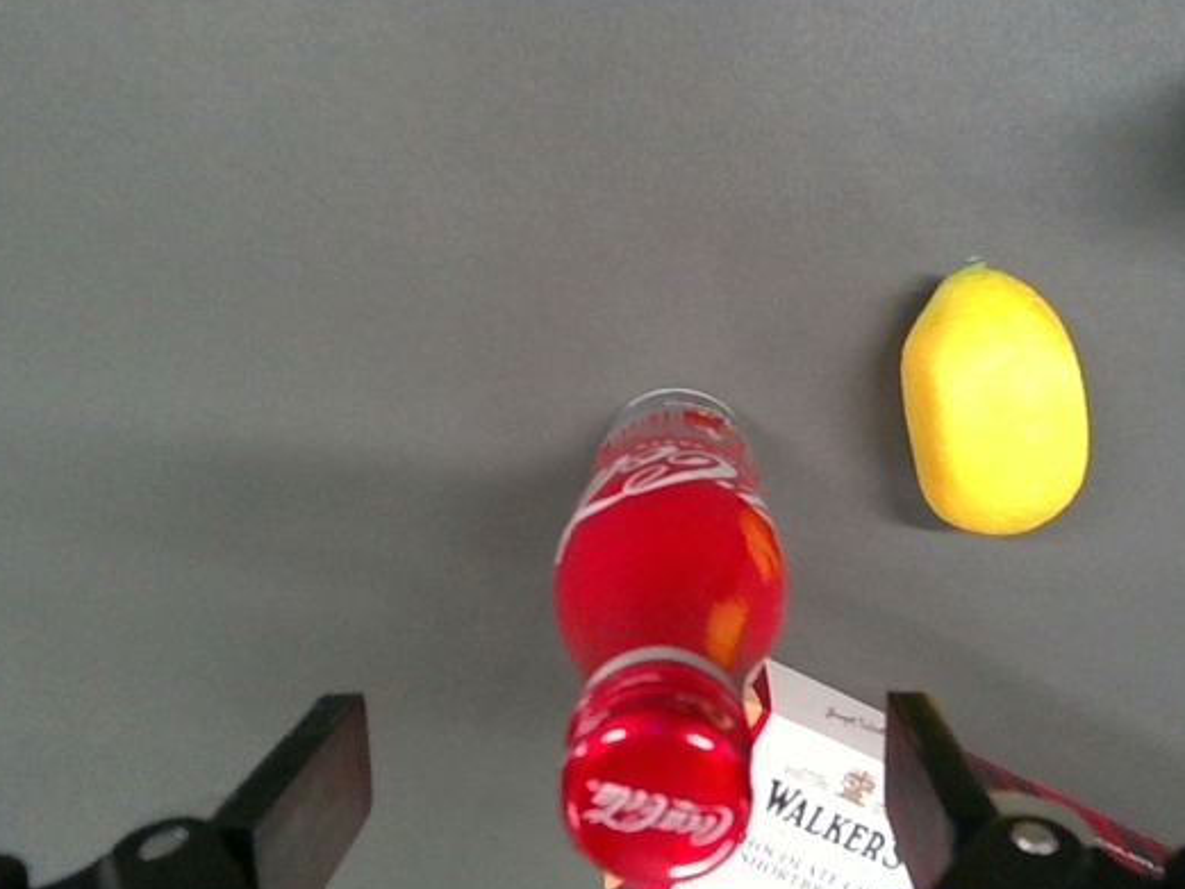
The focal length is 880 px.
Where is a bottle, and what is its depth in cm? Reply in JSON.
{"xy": [669, 565], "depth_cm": 16.8}
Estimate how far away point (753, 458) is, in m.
0.299
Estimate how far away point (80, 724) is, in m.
0.316
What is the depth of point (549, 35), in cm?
27.5
